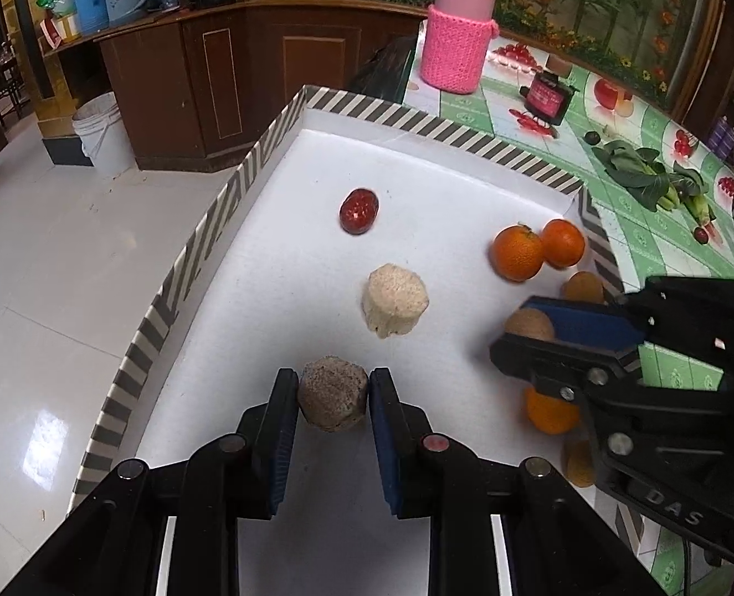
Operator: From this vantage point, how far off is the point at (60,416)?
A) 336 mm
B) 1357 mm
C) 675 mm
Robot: C
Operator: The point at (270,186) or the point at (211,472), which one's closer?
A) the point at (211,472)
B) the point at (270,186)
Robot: A
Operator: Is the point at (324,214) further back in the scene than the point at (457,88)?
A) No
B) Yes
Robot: A
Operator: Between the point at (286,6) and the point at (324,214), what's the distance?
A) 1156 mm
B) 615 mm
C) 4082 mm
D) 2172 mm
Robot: A
